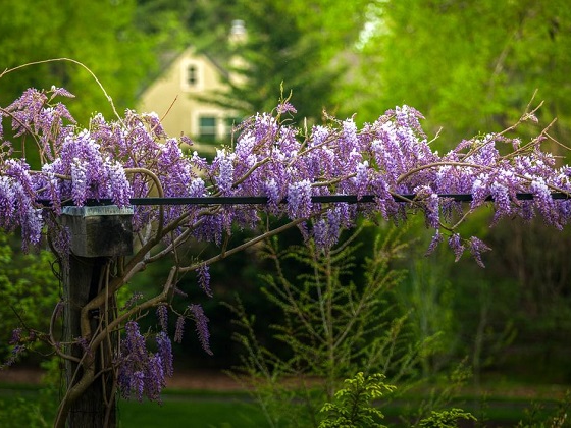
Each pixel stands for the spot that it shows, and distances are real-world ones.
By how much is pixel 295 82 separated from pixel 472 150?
1574cm

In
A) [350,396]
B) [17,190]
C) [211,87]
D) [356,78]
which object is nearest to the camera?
[17,190]

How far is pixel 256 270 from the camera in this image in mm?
15573

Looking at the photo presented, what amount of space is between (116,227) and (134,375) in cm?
99

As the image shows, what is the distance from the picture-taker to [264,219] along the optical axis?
42.1 feet

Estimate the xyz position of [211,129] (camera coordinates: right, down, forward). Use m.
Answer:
(-3.27, -3.72, 45.74)

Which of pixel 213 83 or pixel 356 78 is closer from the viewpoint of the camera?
pixel 356 78

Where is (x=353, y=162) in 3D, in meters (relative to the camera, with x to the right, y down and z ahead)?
(0.36, -0.27, 5.53)

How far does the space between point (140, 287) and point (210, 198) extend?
1118 centimetres

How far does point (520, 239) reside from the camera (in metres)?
18.8

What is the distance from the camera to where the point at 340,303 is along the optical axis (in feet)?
45.2

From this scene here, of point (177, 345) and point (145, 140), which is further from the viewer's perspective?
point (177, 345)

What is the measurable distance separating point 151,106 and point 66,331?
133 feet

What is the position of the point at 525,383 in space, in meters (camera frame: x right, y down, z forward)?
(3.56, 2.52, 15.44)

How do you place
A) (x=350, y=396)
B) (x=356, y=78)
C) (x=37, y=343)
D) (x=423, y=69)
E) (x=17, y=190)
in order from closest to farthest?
(x=17, y=190), (x=350, y=396), (x=37, y=343), (x=423, y=69), (x=356, y=78)

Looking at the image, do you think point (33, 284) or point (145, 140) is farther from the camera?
point (33, 284)

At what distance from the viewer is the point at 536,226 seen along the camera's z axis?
1802 centimetres

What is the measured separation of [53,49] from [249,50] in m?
4.25

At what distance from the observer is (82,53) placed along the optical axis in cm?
2264

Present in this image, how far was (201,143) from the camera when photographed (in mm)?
20150

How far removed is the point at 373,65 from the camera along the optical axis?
898 inches

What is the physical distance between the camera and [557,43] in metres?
15.6

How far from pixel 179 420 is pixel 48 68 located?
12134 mm
